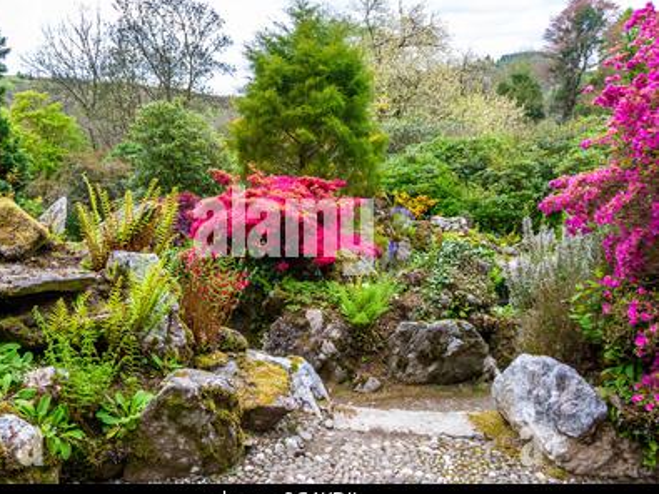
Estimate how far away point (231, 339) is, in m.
3.96
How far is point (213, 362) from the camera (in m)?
3.59
